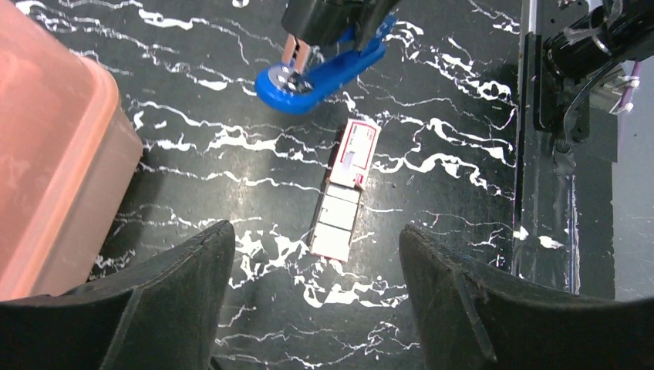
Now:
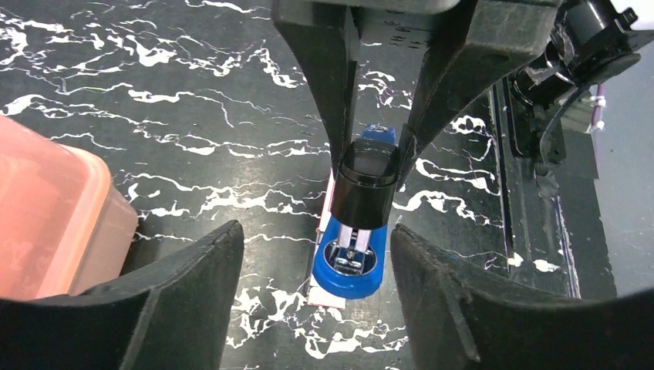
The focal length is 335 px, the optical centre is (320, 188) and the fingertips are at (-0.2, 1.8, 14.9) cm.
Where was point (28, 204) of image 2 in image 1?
[27, 116]
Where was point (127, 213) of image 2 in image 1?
[132, 141]
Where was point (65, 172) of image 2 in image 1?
[70, 83]
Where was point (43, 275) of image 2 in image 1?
[41, 196]
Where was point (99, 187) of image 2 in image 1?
[105, 106]
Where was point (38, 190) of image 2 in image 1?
[39, 99]
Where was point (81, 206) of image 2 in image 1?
[84, 126]
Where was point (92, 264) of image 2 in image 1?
[93, 190]
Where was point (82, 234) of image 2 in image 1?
[84, 158]
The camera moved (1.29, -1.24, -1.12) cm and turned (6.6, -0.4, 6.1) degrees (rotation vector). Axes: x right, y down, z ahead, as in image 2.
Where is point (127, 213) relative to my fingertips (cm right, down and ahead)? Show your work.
Same point in image 1: (132, 141)
Lens distortion: small, but the point shifts too little to triangulate reliably
Depth by eye ≈ 28.2 cm
Right of the camera ≈ -16.5 cm
Down from the camera ≈ 2.2 cm
From the fingertips = (right, down, depth) - fingertips = (-16.5, 2.2, 28.2) - (-0.2, 1.8, 14.9) = (-16.3, 0.4, 13.3) cm
Would the fingertips close on that exact spot? no
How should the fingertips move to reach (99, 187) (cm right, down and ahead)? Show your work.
Same point in image 1: (105, 106)
Lens distortion: small, but the point shifts too little to triangulate reliably
Depth by eye ≈ 21.2 cm
Right of the camera ≈ -14.2 cm
Down from the camera ≈ 0.0 cm
From the fingertips = (right, down, depth) - fingertips = (-14.2, 0.0, 21.2) - (-0.2, 1.8, 14.9) = (-14.0, -1.8, 6.3) cm
Would the fingertips close on that exact spot? no
